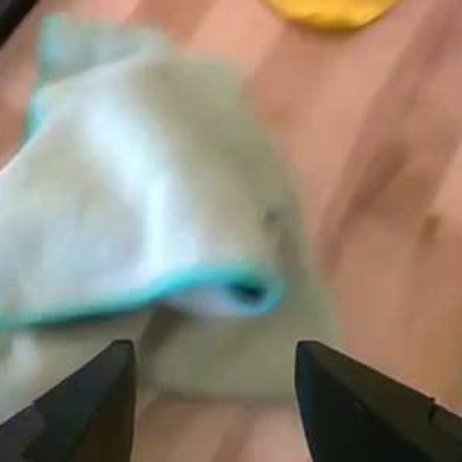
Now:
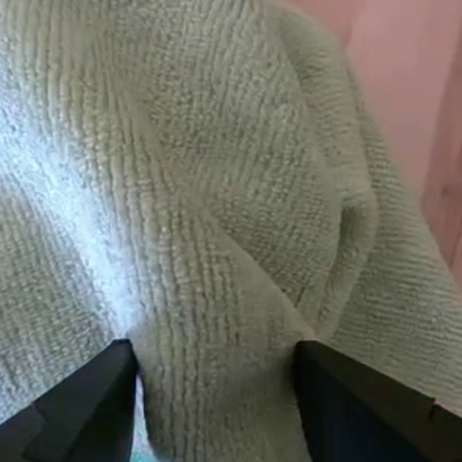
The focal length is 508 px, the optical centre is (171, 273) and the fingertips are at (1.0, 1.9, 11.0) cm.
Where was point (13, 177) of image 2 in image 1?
[118, 160]
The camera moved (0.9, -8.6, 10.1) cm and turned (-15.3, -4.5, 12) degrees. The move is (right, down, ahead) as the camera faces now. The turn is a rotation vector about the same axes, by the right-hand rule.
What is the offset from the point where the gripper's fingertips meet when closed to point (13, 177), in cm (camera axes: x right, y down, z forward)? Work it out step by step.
Same point in image 1: (118, 160)
Lens distortion: small
Corrected for the turn = (118, 160) rotated by (15.3, 4.5, -12) degrees = (115, 18)
Disparity in y = 18 - 177 = -159 px
Pixels from centre = 18 - 273 = -255 px
Depth = (focal length * move down - pixels from centre * move ahead) / disparity = (508 * (-8.6) - (-255) * 10.1) / (-159) = (-4368.8 - (-2575.5)) / (-159) = -1793.3 / (-159) = 11.3 cm
Right of the camera = (x - centre x) * depth / focal length = (13 - 171) * 11.3 / 508 = -3.5 cm
Down from the camera = (y - centre y) * depth / focal length = (177 - 273) * 11.3 / 508 = -2.1 cm
Offset = (right, down, depth) - fingertips = (-3.5, -2.1, 11.3) - (1.0, 1.9, 11.0) = (-4.5, -4.0, 0.3) cm
Between the fingers? no
